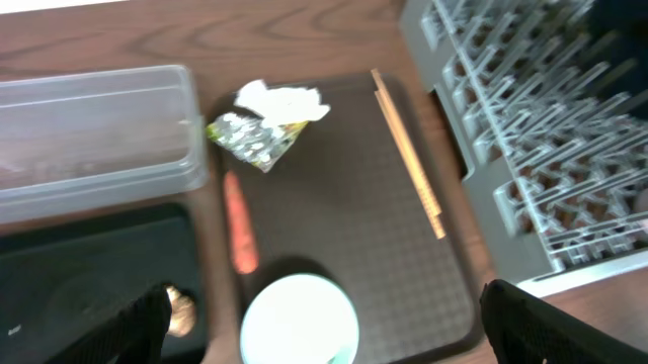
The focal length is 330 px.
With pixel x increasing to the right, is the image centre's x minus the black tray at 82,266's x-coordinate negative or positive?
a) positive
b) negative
a) positive

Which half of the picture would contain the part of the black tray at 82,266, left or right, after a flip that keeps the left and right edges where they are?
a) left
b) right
a) left

